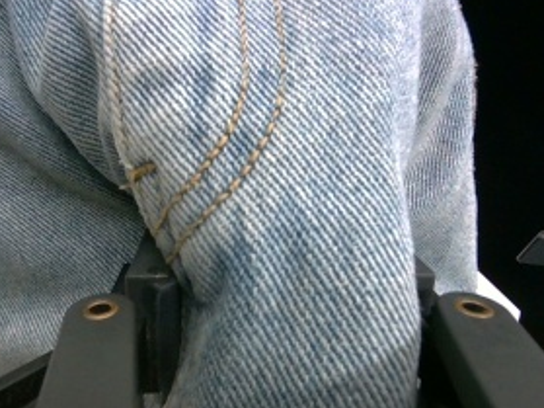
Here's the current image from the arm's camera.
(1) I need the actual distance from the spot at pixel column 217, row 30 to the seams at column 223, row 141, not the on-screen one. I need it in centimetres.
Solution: Around 2.0 centimeters.
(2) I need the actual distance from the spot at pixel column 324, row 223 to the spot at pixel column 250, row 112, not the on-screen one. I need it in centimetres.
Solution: Around 2.3 centimeters.
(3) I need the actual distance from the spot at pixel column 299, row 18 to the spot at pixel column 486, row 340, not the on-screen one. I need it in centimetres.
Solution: Around 6.1 centimeters.
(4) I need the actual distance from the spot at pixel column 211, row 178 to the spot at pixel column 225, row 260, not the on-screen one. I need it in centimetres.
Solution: Around 1.4 centimeters.
